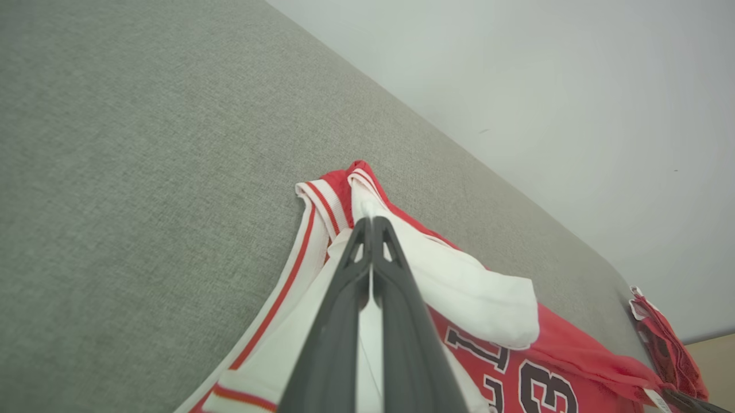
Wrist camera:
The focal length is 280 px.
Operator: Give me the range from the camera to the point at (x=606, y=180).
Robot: about 599 millimeters
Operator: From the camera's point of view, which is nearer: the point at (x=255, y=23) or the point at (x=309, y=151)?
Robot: the point at (x=309, y=151)
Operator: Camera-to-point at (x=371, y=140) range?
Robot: about 265 millimeters
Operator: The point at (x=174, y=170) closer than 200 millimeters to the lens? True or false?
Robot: true
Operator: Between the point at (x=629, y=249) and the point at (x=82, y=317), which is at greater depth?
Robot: the point at (x=629, y=249)
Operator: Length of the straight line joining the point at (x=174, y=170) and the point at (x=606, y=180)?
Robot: about 782 millimeters
